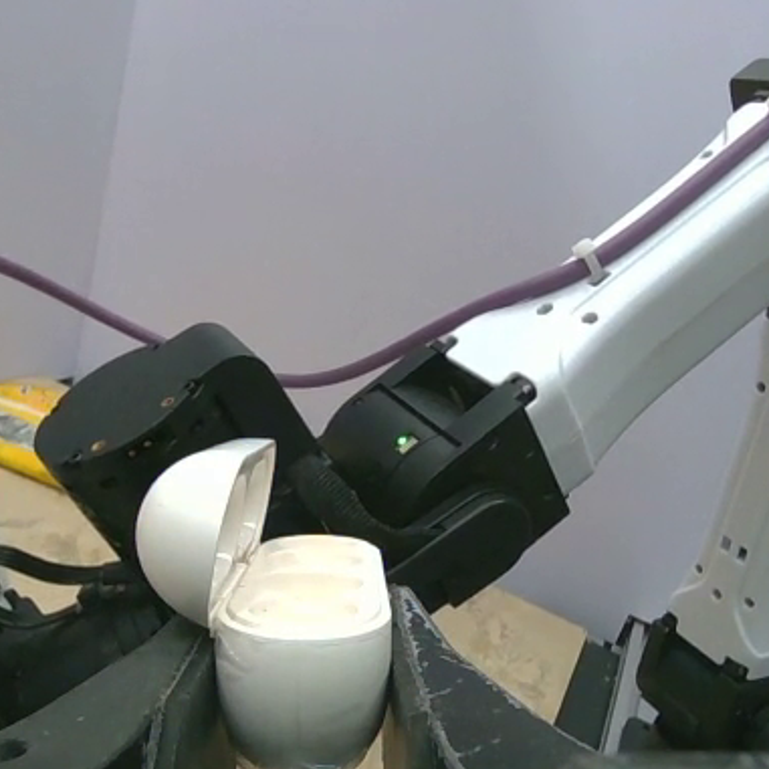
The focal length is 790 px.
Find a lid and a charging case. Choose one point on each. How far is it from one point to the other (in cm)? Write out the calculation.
Lid: pixel (202, 517), depth ~ 10.2 cm
Charging case: pixel (295, 610), depth ~ 10.5 cm
Difference across the image ~ 1.7 cm
Depth difference = 10.5 - 10.2 = 0.3 cm
Distance = sqrt(difference across the image**2 + depth difference**2) = sqrt(1.7**2 + 0.3**2) = 1.7 cm
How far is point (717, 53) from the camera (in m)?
0.654
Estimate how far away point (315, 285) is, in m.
0.851
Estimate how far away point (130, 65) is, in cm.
89.0
